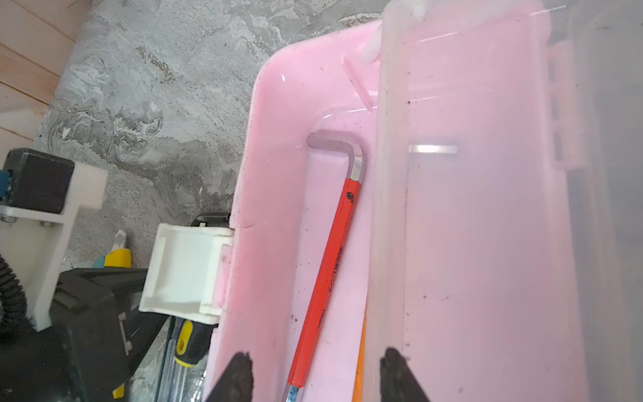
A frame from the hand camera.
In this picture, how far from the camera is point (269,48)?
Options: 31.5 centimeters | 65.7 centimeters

31.5 centimeters

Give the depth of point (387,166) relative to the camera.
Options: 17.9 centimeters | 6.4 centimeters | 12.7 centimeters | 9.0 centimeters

12.7 centimeters

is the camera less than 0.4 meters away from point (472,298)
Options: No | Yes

Yes

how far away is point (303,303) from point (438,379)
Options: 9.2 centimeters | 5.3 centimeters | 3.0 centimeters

9.2 centimeters

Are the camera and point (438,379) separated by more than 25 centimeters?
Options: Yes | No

No

